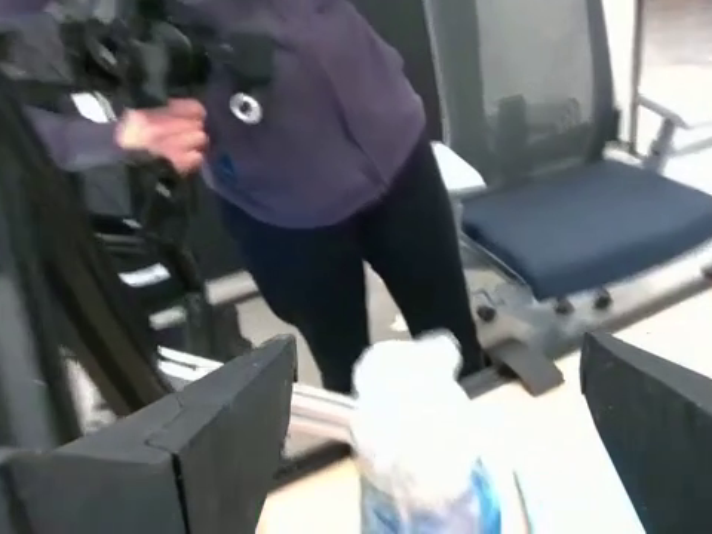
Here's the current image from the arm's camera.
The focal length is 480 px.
Aligning the claw with the bottle at column 426, row 488 in the gripper frame takes 0.1 in to the left and 0.8 in down.
